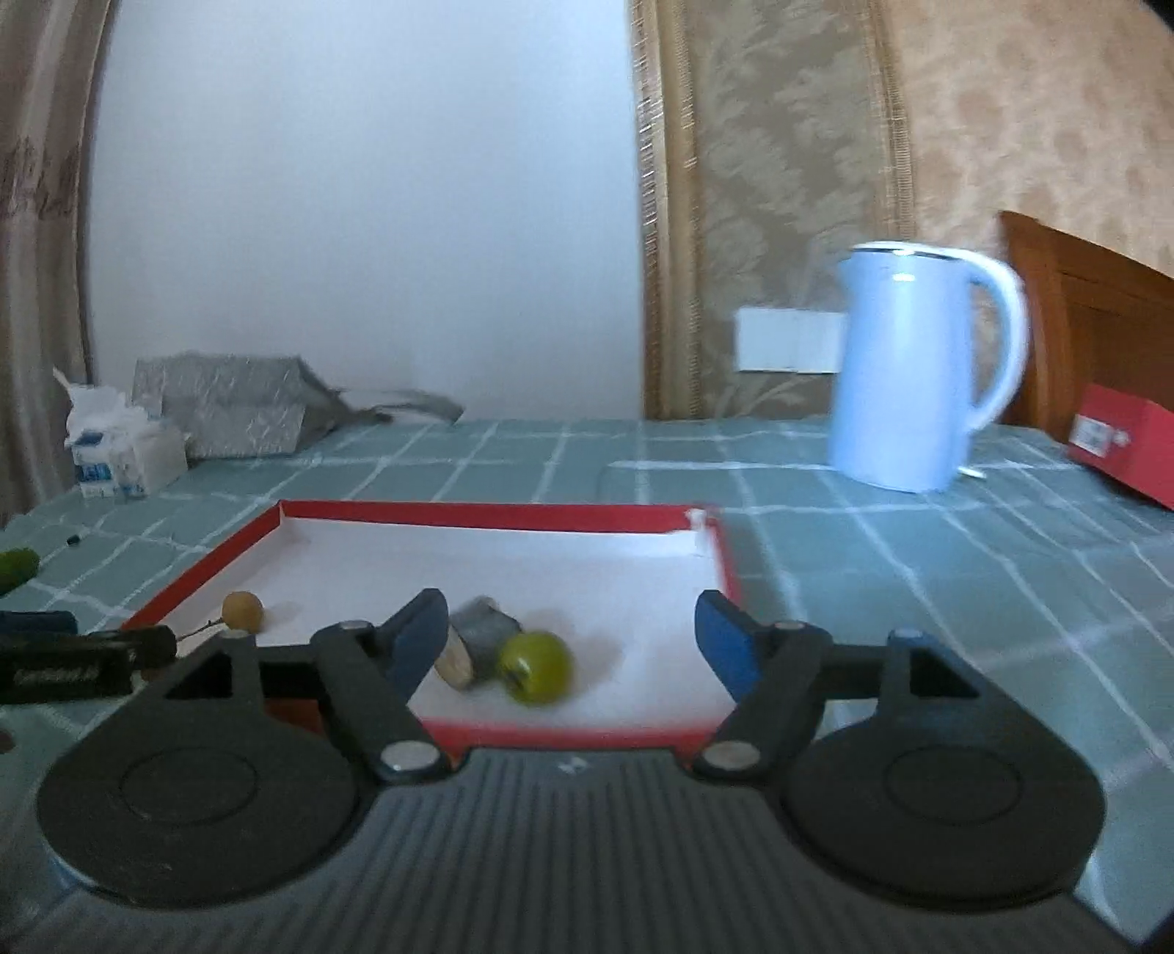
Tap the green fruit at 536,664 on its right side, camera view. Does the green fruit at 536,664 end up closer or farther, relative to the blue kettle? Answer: farther
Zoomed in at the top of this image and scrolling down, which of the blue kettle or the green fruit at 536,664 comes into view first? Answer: the blue kettle
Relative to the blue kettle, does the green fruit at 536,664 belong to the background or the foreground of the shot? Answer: the foreground
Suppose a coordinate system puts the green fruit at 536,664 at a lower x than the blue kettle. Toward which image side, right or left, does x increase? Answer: right
